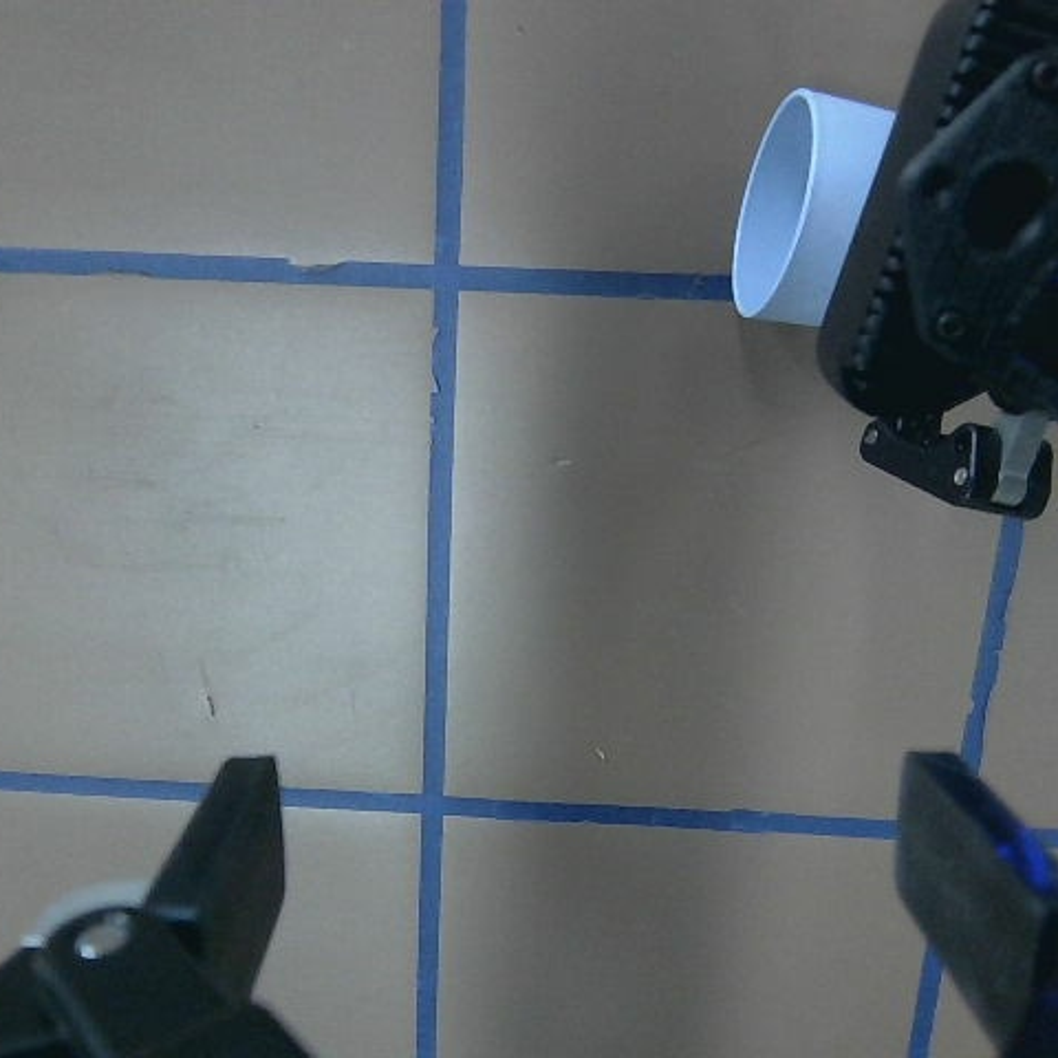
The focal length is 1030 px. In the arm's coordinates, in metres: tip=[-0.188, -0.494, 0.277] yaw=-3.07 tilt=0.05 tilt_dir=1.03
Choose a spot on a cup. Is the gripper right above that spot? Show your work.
Cup: at (821, 148)
Going straight down, the gripper lands at: (574, 455)
Offset right in the image ≈ 0.078 m
Offset up in the image ≈ 0.111 m
Image right, in the arm's axes = (cos(yaw), sin(yaw)) = (cos(-3.07), sin(-3.07)) = (-0.997, -0.072)
Image up, in the arm's axes = (-sin(yaw), cos(yaw)) = (0.072, -0.997)
Move = offset right × image right + offset up × image up = 0.078 × (-0.997, -0.072) + 0.111 × (0.072, -0.997) = (-0.070, -0.116) m
Goal = tip + move = (-0.188, -0.494) + (-0.070, -0.116) = (-0.258, -0.610) m
Distance to move = √((-0.070)² + (-0.116)²) = 0.135 m
Lined up (within 0.02 m)? 0.135 ≥ 0.02, so no
